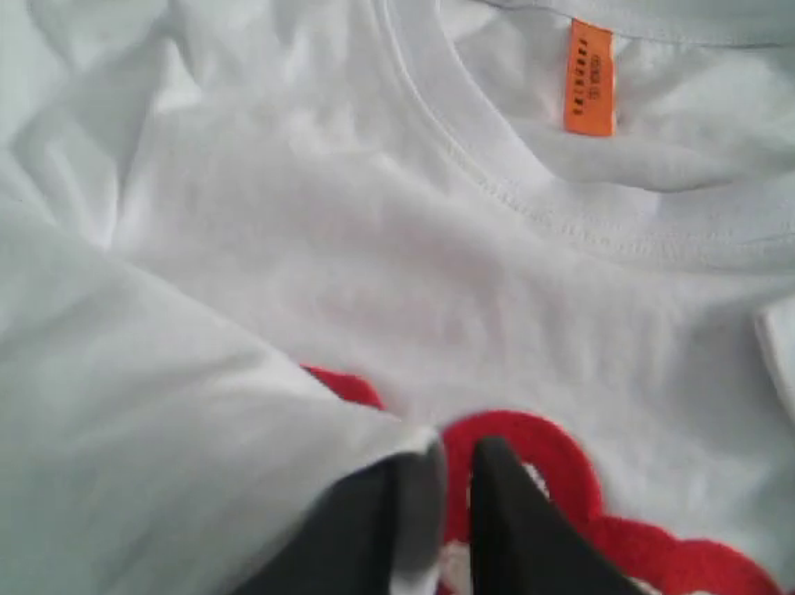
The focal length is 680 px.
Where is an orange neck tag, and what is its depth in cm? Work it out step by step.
Position in the image: (590, 76)
Opposite edges: (565, 77), (615, 77)
Size in the image = 615 − 565 = 50 px
True size ≈ 1.6 cm
Depth = focal length × true size ÷ size in the image = 680 × 1.6 ÷ 50 = 21.8 cm
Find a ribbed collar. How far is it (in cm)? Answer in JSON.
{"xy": [626, 207], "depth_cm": 18.9}
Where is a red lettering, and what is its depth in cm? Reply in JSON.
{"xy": [555, 458], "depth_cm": 15.6}
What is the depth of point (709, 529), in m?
0.15
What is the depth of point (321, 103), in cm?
20.0
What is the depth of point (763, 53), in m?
0.23
